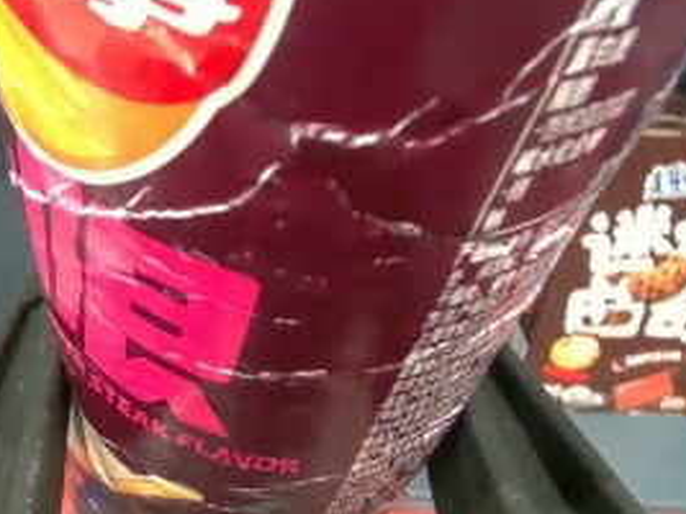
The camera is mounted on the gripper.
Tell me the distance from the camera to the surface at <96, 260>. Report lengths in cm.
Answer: About 7.0 centimeters.
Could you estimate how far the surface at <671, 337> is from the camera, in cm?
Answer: About 40.9 centimeters.
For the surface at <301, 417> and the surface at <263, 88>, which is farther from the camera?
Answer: The surface at <301, 417>.
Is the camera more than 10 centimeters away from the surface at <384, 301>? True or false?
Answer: False.
